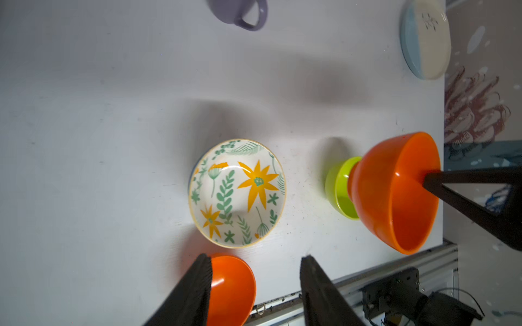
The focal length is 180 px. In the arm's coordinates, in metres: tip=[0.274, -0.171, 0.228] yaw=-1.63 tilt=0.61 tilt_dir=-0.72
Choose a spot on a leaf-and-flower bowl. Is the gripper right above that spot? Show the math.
Leaf-and-flower bowl: pixel (237, 192)
Where the gripper would land: (210, 200)
Error right in the picture ≈ 0.038 m
Error up in the picture ≈ 0.006 m
Picture right, in the arm's axes = (cos(yaw), sin(yaw)) = (cos(-1.63), sin(-1.63)) = (-0.059, -0.998)
Picture up, in the arm's axes = (-sin(yaw), cos(yaw)) = (0.998, -0.059)
Move = error right · picture right + error up · picture up = 0.038 · (-0.059, -0.998) + 0.006 · (0.998, -0.059) = (0.004, -0.038) m
Target = tip + move = (0.274, -0.171) + (0.004, -0.038) = (0.278, -0.209) m
Distance to move = √(0.004² + (-0.038)²) = 0.038 m
Lined up (within 0.02 m)? 0.038 ≥ 0.02, so no
